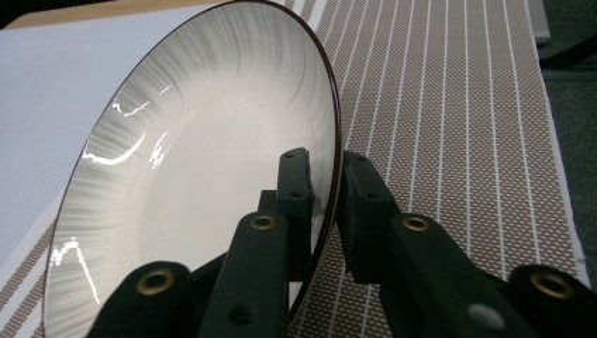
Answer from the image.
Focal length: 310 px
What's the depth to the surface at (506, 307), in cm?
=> 4.6
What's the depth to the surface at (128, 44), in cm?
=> 34.2
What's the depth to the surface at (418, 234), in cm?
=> 6.4
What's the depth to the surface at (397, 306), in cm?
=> 6.4
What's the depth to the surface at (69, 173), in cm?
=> 23.2
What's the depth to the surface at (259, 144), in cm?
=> 15.4
